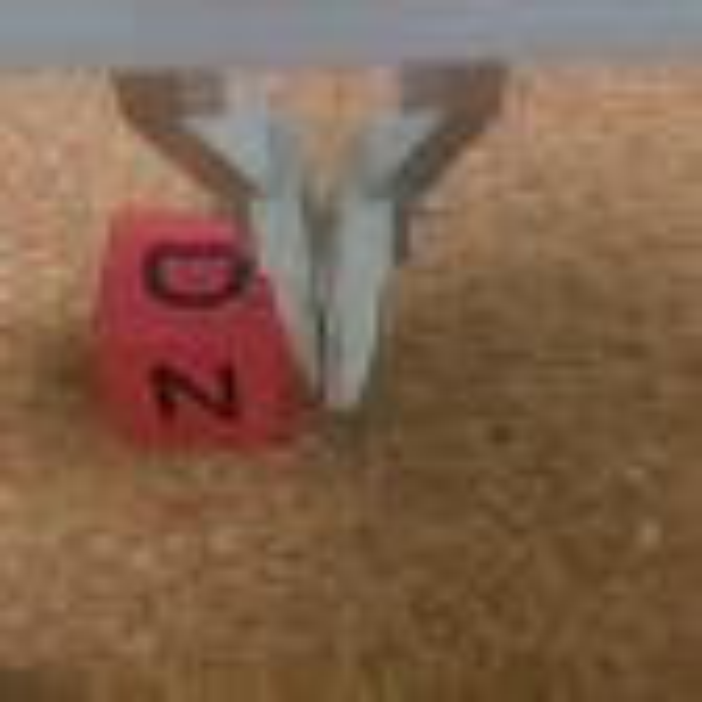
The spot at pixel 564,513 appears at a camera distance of 18.6 cm.
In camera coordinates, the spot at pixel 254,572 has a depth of 17.3 cm.
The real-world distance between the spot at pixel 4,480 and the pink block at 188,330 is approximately 5.0 cm.
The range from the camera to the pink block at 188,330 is 17.4 cm.
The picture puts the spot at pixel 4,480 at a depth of 18.1 cm.
